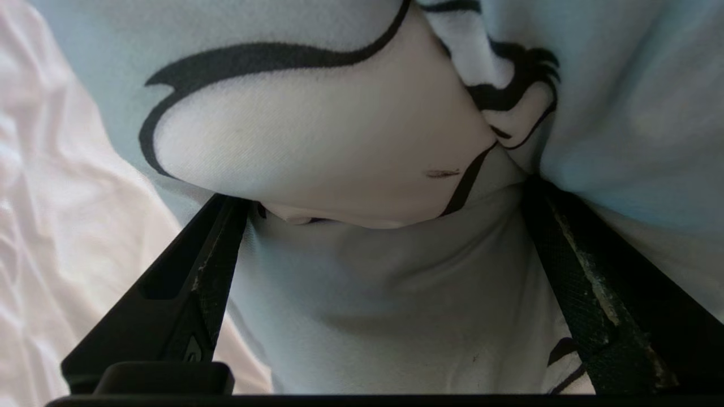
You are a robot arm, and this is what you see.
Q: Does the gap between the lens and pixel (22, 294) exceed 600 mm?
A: No
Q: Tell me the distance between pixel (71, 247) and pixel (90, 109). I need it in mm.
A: 89 mm
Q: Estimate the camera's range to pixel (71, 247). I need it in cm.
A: 23.2 cm
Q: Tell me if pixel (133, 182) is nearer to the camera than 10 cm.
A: No
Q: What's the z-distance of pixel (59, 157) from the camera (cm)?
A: 22.3 cm
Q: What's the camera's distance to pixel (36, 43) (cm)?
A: 21.6 cm
